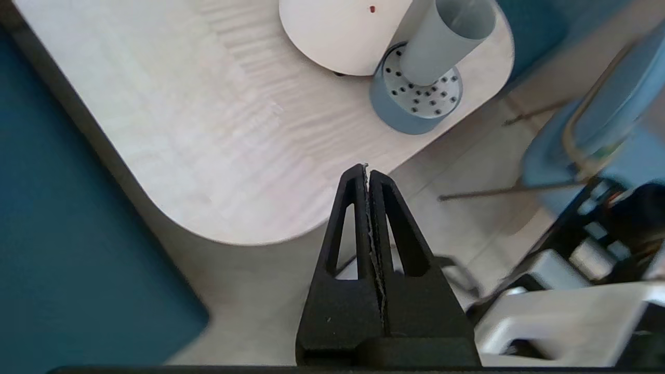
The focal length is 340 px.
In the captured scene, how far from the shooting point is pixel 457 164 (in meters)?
1.407

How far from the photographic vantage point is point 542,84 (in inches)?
54.72

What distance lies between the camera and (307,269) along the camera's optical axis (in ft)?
3.588

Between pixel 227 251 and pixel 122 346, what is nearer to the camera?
pixel 122 346

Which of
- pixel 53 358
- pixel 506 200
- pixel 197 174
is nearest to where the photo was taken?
pixel 197 174

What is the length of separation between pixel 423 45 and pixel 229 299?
0.894 meters

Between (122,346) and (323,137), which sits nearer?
(323,137)

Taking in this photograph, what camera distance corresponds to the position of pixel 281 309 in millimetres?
1039

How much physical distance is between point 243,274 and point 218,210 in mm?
680

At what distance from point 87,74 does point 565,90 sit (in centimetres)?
155.8

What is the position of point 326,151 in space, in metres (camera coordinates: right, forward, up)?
(-0.010, 0.460, 0.052)

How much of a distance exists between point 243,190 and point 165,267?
365mm

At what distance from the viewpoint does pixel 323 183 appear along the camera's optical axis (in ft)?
1.475

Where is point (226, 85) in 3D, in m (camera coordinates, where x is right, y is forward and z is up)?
(-0.145, 0.459, 0.143)

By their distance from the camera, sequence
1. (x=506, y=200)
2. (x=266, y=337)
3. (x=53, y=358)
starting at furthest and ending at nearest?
1. (x=506, y=200)
2. (x=266, y=337)
3. (x=53, y=358)

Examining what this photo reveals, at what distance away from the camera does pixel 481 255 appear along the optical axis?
131.6 centimetres

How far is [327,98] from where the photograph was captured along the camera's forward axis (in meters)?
0.488

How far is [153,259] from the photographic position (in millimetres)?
657

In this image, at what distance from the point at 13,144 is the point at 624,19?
1709 mm

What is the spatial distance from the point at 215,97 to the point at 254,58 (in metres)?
0.084

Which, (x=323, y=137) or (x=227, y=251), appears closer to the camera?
(x=323, y=137)

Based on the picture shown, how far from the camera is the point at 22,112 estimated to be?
2.261ft

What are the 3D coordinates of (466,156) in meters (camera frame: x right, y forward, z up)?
(0.561, 1.425, 0.141)
